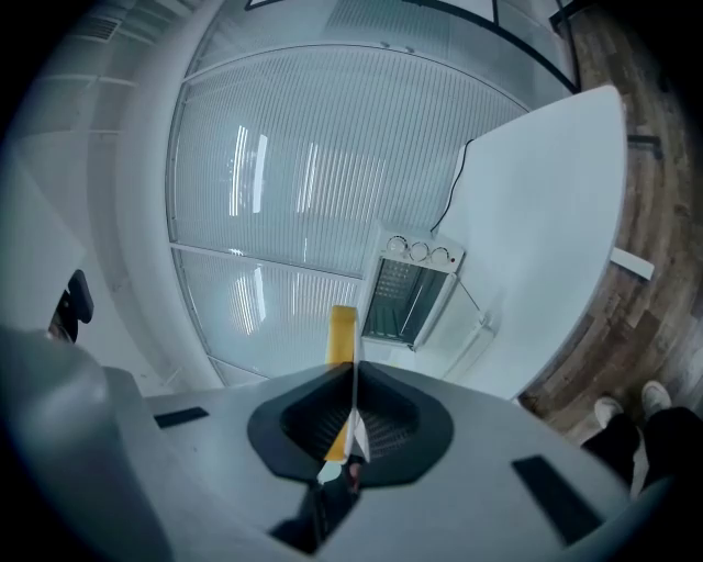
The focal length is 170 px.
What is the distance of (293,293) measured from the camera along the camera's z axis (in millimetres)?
871

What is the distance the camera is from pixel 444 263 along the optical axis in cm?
45.9

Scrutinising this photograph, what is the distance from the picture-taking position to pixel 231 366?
1.294 m

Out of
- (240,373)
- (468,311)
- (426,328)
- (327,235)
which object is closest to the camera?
(468,311)

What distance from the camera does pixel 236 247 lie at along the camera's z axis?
78.6 cm

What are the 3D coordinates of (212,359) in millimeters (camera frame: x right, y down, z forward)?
(-1451, 833, 1308)

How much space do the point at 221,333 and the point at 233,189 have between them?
3.571 feet

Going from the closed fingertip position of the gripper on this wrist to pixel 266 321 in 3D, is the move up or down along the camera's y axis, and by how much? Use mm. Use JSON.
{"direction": "down", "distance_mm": 218}

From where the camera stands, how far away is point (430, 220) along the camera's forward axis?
0.670 m

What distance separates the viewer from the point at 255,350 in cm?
112.5

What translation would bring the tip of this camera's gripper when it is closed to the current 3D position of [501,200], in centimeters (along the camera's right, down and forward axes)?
(38.9, -25.6, 21.4)

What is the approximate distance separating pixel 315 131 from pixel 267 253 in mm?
607

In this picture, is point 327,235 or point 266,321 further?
point 266,321

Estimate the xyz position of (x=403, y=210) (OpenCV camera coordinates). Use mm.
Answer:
(215, -295, 667)

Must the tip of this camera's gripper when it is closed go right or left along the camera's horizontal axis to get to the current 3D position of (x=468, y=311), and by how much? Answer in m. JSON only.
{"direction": "right", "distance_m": 0.318}

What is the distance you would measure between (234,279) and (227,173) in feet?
1.913

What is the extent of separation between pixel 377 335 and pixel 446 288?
0.316 m

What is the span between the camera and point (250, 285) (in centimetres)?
87.7

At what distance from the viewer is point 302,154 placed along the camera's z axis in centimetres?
58.8

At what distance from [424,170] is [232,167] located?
0.887 metres

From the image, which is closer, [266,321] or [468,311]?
[468,311]

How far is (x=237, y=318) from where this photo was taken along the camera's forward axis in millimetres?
1002

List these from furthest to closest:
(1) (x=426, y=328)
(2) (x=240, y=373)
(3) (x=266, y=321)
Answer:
(2) (x=240, y=373) > (3) (x=266, y=321) > (1) (x=426, y=328)

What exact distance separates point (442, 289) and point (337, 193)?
1.809 feet

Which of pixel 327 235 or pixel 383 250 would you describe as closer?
pixel 383 250

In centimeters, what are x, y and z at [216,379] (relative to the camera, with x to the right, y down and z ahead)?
(-164.9, 121.6, 148.7)

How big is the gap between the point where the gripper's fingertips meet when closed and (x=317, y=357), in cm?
110.8
